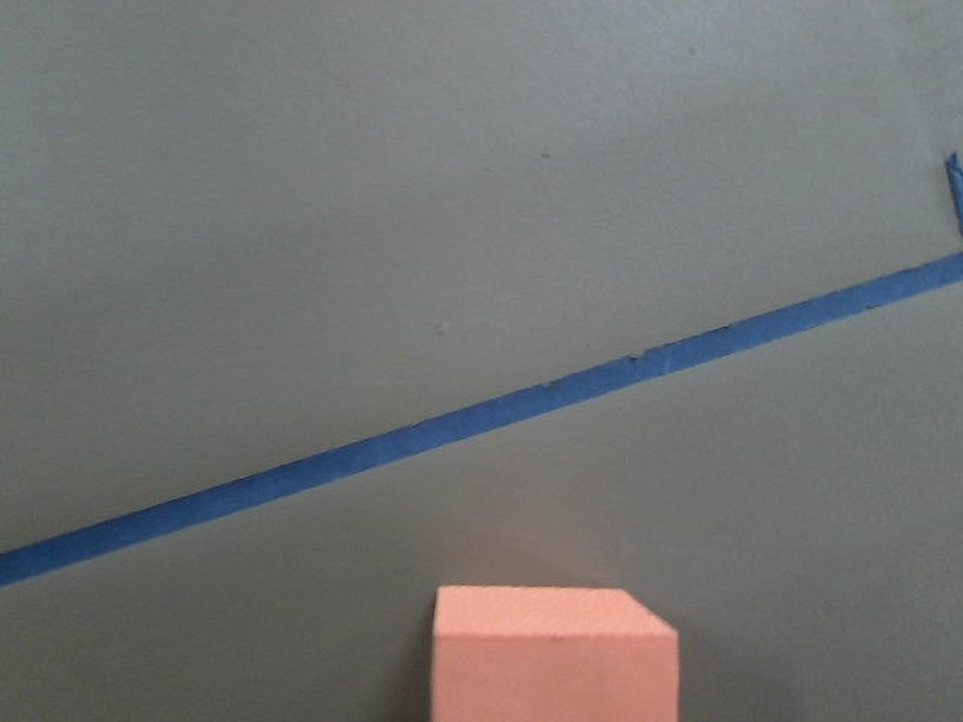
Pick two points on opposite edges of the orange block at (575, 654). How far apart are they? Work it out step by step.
True span ≈ 6.0 cm
Endpoints: (434, 654), (677, 654)
Span in the image = 677 − 434 = 243 px
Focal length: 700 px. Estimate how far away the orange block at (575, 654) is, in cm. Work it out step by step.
Depth = focal length × true span ÷ span in the image = 700 × 6.0 ÷ 243 = 17.3 cm
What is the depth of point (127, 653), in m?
0.219
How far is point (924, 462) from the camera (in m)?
0.242
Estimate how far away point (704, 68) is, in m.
0.255
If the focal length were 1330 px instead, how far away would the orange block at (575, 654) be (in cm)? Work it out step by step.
Depth = focal length × true span ÷ span in the image = 1330 × 6.0 ÷ 243 = 32.8 cm
